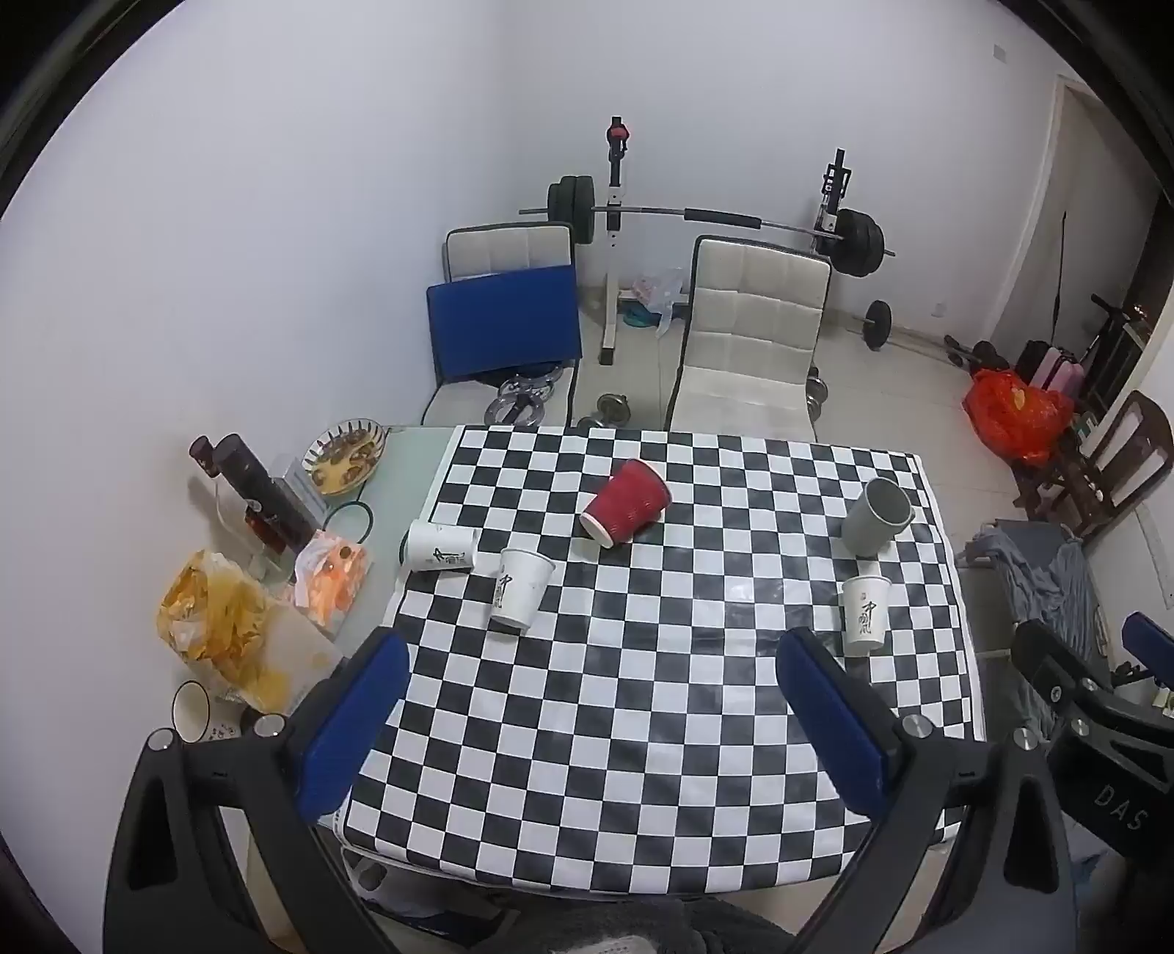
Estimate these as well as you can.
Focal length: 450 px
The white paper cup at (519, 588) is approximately 6.1 cm in width.
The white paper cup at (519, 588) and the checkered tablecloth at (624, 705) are 19.3 cm apart.
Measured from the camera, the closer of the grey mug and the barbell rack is the grey mug.
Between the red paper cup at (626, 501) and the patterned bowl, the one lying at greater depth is the patterned bowl.
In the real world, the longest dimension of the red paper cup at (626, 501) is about 12.2 cm.
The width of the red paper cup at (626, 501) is 8.2 cm.
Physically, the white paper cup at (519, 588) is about 10.1 cm in length.
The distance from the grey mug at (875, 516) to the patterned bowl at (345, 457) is 87.2 cm.
